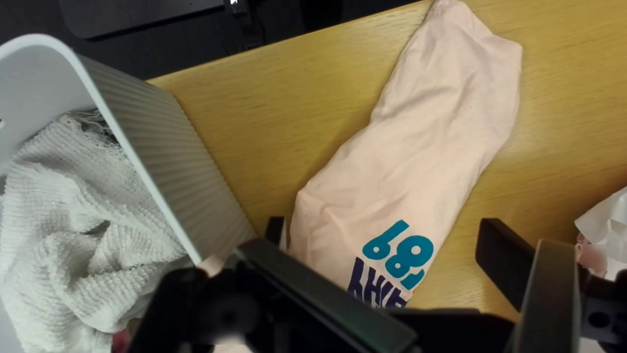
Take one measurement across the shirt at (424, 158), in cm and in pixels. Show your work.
Real size ≈ 11.3 cm
Edge pixels: (368, 123), (471, 188)
Apparent size = √((471 - 368)² + (188 - 123)²) = 122 px
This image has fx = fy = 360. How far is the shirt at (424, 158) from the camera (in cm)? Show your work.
Distance = focal length · real size / apparent size = 360 · 11.3 / 122 = 33.3 cm
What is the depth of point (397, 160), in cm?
33.3
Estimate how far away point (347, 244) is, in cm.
35.1
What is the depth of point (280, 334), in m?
0.097
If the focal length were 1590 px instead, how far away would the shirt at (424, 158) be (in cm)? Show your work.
Distance = focal length · real size / apparent size = 1590 · 11.3 / 122 = 147.3 cm
